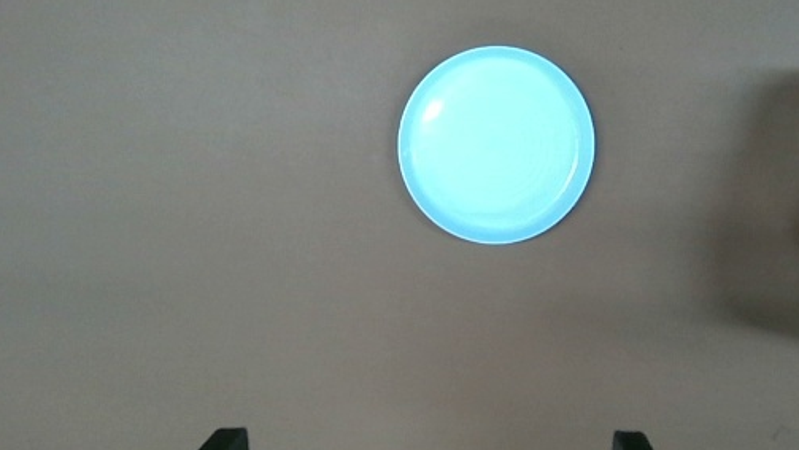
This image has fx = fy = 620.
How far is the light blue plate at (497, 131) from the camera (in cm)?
58.6
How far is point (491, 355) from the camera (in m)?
0.634
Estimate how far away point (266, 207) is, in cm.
62.0
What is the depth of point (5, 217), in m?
0.630
